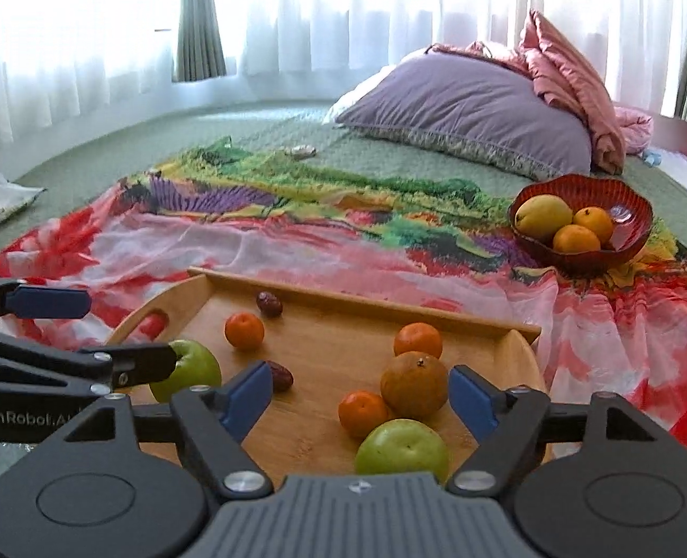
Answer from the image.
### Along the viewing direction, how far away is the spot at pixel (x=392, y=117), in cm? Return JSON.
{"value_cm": 92.5}

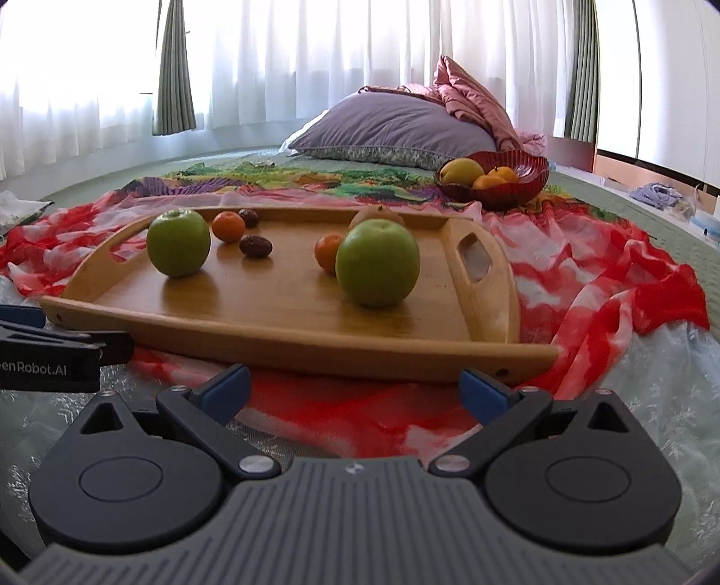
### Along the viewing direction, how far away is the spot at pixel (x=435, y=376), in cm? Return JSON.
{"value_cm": 16.2}

